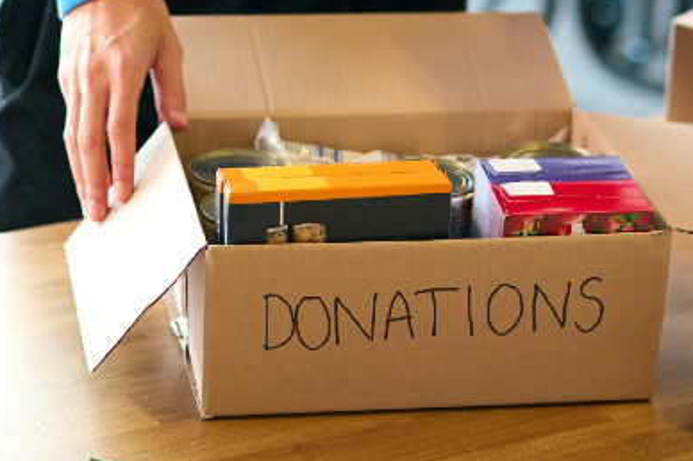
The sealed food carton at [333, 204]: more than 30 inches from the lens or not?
yes
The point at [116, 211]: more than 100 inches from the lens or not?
no
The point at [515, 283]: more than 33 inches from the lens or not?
yes
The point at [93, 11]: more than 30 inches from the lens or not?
yes
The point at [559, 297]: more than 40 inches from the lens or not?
yes
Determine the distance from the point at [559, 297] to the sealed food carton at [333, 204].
17 centimeters
